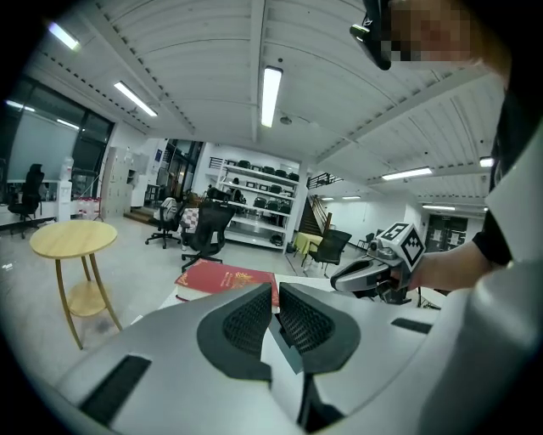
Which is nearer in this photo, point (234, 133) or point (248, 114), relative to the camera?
point (248, 114)

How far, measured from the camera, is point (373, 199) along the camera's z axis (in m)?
4.502

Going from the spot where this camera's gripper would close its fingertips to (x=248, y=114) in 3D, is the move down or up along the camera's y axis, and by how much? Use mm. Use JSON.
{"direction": "up", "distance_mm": 2202}

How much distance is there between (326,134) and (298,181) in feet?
4.329

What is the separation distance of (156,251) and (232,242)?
1.747 metres

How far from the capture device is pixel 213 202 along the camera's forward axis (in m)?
1.394

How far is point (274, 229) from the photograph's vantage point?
333.5 centimetres

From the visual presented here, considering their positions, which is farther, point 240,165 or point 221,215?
point 240,165

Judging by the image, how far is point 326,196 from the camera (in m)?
5.265

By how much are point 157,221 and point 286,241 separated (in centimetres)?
292.9

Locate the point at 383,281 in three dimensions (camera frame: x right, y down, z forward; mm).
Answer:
(209, 119, 183)

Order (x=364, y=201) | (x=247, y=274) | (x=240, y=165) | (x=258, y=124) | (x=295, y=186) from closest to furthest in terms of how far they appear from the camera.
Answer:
(x=247, y=274) < (x=258, y=124) < (x=240, y=165) < (x=295, y=186) < (x=364, y=201)

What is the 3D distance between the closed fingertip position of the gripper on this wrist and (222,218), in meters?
1.607

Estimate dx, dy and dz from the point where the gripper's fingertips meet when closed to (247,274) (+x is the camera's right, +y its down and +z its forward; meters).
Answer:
(-0.094, 0.130, 0.288)

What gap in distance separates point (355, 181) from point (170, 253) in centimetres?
525.2

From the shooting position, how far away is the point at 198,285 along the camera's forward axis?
0.281 m

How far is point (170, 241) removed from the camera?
7.021ft

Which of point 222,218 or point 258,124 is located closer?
point 222,218

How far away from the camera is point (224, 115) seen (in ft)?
7.419

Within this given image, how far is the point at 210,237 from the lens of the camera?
1.504m

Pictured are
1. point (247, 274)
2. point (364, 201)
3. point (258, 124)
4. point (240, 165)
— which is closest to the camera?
point (247, 274)

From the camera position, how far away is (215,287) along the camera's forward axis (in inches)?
11.63

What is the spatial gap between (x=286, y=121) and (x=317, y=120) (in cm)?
70.4

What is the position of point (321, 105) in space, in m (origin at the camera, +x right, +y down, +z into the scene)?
(0.784, -1.830, 1.596)

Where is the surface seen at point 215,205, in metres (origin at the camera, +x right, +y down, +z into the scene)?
(-0.681, -0.162, 1.417)

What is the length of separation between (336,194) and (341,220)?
1.563 metres

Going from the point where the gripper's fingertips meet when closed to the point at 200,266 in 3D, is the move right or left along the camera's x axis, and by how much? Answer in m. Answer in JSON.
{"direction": "left", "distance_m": 0.245}
